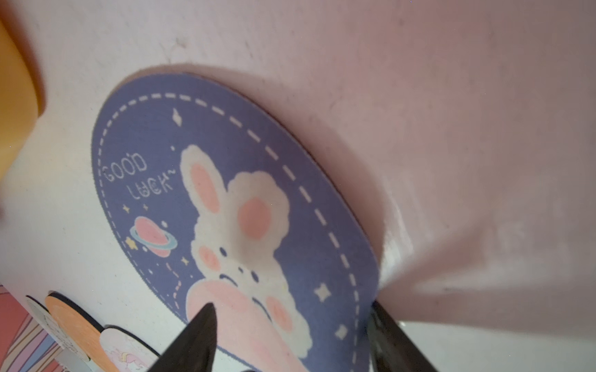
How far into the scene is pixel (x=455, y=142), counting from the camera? Estimated at 0.06 m.
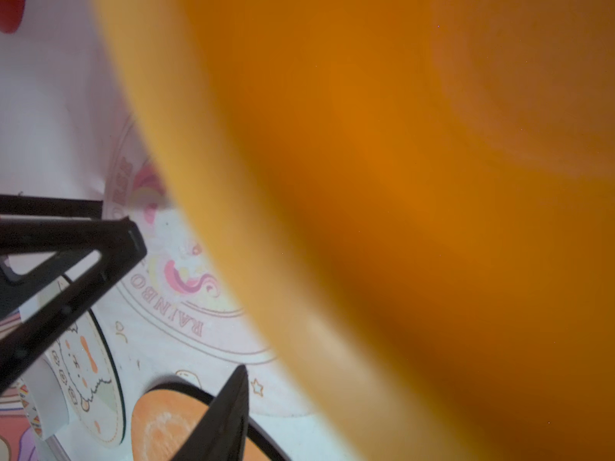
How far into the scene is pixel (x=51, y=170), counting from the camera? Estimated at 0.22 m.
